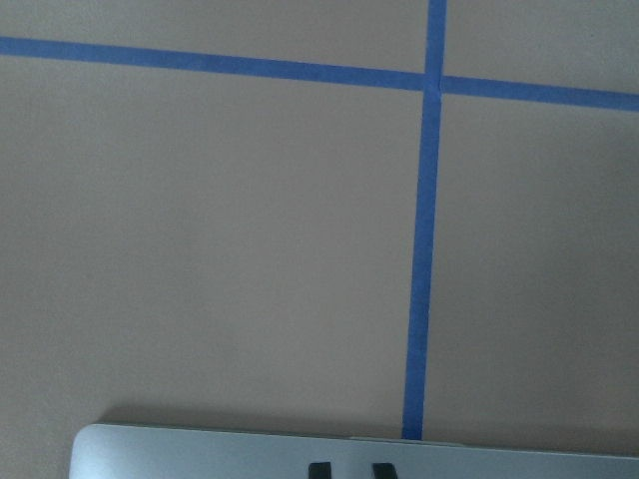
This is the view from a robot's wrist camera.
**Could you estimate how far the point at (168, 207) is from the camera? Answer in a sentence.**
The point at (168, 207) has a depth from the camera of 23.9 centimetres.

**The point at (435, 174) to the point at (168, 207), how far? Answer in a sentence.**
The point at (435, 174) and the point at (168, 207) are 14.1 centimetres apart.

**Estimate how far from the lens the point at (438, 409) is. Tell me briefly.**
The point at (438, 409) is at a depth of 23.3 centimetres.

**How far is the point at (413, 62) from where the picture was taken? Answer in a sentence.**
The distance from the camera to the point at (413, 62) comes out to 24.9 centimetres.

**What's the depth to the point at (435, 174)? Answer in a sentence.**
The point at (435, 174) lies at roughly 24.4 centimetres from the camera.

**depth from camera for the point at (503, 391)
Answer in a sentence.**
The z-distance from the camera to the point at (503, 391) is 23.4 centimetres.

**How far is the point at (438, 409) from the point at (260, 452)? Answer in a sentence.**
The vector from the point at (438, 409) to the point at (260, 452) has a length of 9.1 centimetres.

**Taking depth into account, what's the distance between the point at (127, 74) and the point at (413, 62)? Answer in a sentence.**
From the point at (127, 74) to the point at (413, 62) it is 15.3 centimetres.

